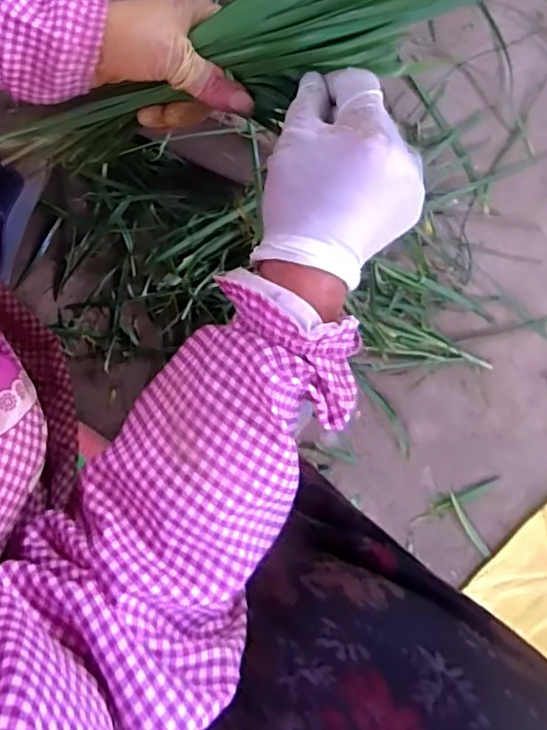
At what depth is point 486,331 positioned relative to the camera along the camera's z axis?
74.2cm

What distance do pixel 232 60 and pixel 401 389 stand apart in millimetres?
507

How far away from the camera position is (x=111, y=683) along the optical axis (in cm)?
28.3

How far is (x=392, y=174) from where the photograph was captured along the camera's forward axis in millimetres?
271

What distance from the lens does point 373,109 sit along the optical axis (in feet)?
0.877

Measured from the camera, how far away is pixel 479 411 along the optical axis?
75.1 centimetres

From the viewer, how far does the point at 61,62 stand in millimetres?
265

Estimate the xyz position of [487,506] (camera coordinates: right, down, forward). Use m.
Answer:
(0.221, 0.122, 0.762)

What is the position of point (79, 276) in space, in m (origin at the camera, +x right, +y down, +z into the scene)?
(-0.230, -0.109, 0.649)

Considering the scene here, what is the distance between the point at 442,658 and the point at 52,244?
0.518 meters

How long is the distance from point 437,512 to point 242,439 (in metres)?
0.503

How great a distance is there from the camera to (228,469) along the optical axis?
0.299m

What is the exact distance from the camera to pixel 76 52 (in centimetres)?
26.4

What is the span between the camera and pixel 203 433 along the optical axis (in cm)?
29.9

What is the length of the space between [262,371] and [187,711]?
135 mm

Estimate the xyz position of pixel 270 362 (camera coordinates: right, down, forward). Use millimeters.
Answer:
(-4, -8, 285)
